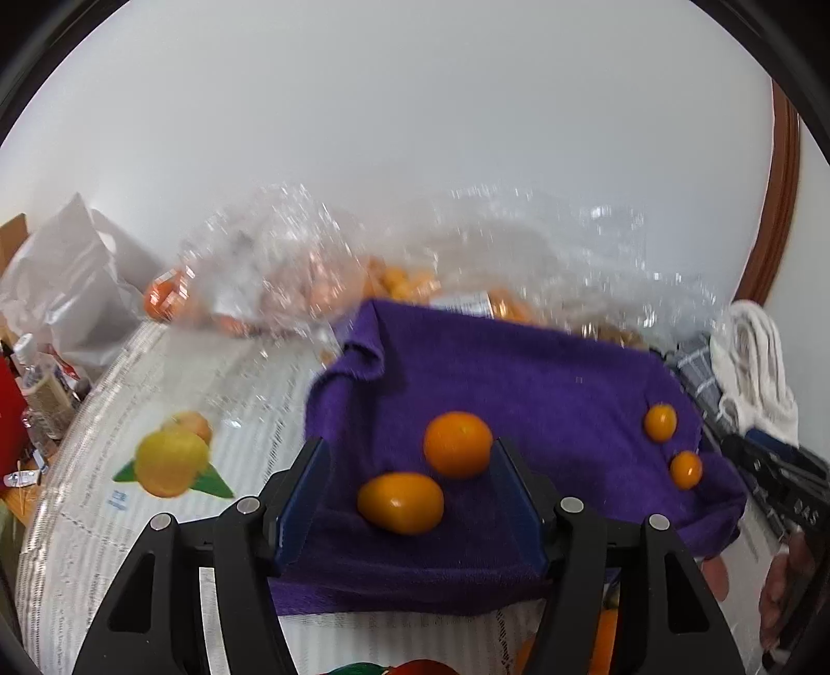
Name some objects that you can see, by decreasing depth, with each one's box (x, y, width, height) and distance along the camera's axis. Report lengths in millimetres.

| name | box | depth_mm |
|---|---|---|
| clear plastic bag | [355, 187, 367, 162] | 304 |
| orange fruit | [389, 280, 25, 22] | 276 |
| orange fruit | [380, 266, 28, 27] | 271 |
| orange fruit | [362, 271, 26, 28] | 260 |
| purple towel | [272, 302, 473, 313] | 234 |
| clear plastic bag | [165, 185, 199, 151] | 232 |
| orange fruit | [213, 314, 45, 24] | 231 |
| orange fruit | [144, 270, 37, 51] | 229 |
| orange fruit | [643, 403, 34, 40] | 214 |
| orange fruit | [423, 411, 70, 68] | 166 |
| orange fruit | [133, 426, 77, 72] | 146 |
| orange fruit | [357, 473, 87, 62] | 135 |

